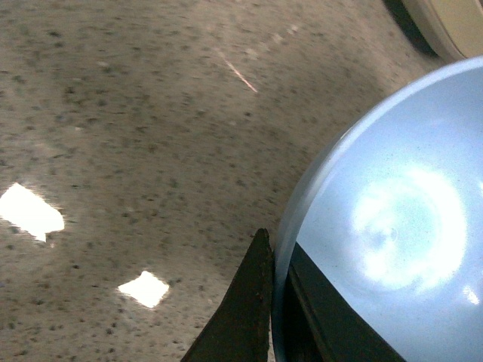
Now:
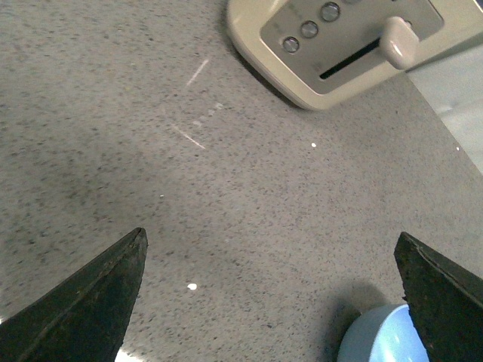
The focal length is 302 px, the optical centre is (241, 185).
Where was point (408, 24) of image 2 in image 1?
out of view
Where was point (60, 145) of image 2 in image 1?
out of view
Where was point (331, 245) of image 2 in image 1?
hidden
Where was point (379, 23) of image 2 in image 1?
out of view
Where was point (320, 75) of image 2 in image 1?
out of view
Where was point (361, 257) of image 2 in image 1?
hidden
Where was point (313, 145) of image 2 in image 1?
hidden
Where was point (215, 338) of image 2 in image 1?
out of view
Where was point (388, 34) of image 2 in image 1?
out of view
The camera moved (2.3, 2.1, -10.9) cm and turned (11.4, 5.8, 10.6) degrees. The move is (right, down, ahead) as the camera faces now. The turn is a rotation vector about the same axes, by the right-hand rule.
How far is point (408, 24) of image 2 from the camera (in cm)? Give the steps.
Match in image 1: out of view, so can't triangulate
Depth by eye ≈ 20.1 cm
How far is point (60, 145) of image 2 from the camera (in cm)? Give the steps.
Match in image 1: out of view, so can't triangulate
Depth by eye ≈ 19.9 cm
